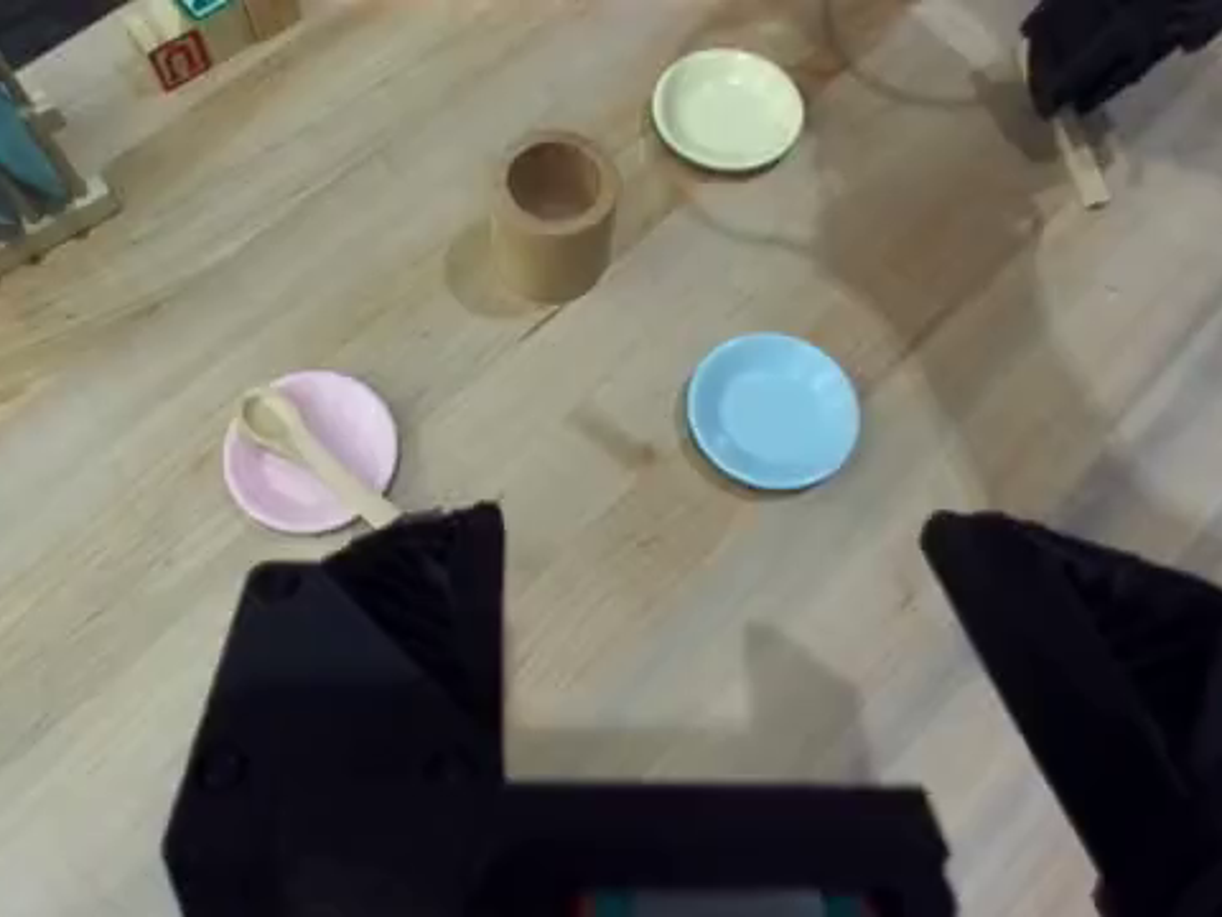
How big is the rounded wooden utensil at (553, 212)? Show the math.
Actual size ≈ 7.8 cm
Edges: (541, 301), (565, 132)
Apparent size = sqrt((565 - 541)^2 + (301 - 132)^2) = 171 px
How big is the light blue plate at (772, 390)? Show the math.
Actual size ≈ 7.8 cm
Edges: (712, 351), (833, 472)
Apparent size = sqrt((833 - 712)^2 + (472 - 351)^2) = 171 px
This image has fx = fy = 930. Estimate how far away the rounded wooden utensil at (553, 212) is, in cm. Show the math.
Distance = focal length * actual size / apparent size = 930 * 7.8 / 171 = 42.4 cm
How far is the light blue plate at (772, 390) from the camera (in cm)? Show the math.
Distance = focal length * actual size / apparent size = 930 * 7.8 / 171 = 42.4 cm
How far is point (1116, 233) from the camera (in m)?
0.475
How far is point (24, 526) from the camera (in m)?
0.421
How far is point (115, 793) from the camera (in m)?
0.380
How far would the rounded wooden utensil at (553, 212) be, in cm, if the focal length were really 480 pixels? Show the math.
Distance = focal length * actual size / apparent size = 480 * 7.8 / 171 = 21.9 cm
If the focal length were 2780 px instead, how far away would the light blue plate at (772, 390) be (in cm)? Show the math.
Distance = focal length * actual size / apparent size = 2780 * 7.8 / 171 = 126.8 cm
